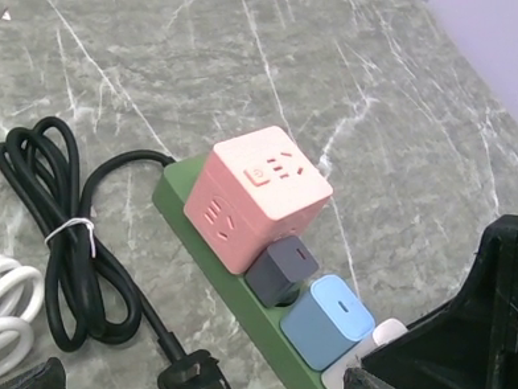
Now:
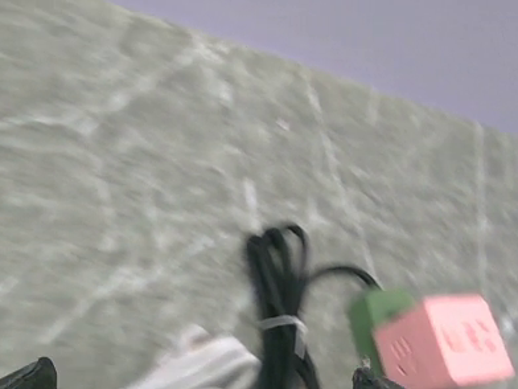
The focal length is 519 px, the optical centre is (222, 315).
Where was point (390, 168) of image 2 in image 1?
[150, 37]
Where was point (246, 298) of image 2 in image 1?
[18, 215]
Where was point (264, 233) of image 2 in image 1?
[9, 133]
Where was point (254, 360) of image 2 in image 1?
[34, 272]
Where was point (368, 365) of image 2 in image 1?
[187, 243]
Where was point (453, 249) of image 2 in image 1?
[246, 102]
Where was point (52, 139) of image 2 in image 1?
out of view
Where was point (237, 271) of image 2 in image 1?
out of view
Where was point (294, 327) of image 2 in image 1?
[78, 227]
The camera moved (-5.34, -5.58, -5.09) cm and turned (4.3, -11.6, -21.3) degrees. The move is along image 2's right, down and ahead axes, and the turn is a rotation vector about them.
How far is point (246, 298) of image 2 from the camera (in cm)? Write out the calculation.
Same point in image 1: (18, 215)
Lens distortion: small
With the camera's turn undone = (18, 215) rotated by (-4.3, 11.6, 21.3) degrees = (171, 214)
Parallax in y = 214 − 298 = -84 px
Pixels from centre = 214 − 315 = -101 px
Depth = (focal length × move down − pixels from centre × move ahead) / parallax = (519 × (-5.58) − (-101) × (-5.09)) / (-84) = (-2896.02 − 514.09) / (-84) = -3410.11 / (-84) = 40.6 cm
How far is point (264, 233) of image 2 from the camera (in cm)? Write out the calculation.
Same point in image 1: (9, 133)
Lens distortion: small
With the camera's turn undone = (9, 133) rotated by (-4.3, 11.6, 21.3) degrees = (192, 141)
Parallax in y = 141 − 233 = -92 px
Pixels from centre = 141 − 315 = -174 px
Depth = (focal length × move down − pixels from centre × move ahead) / parallax = (519 × (-5.58) − (-174) × (-5.09)) / (-92) = (-2896.02 − 885.66) / (-92) = -3781.68 / (-92) = 41.1 cm
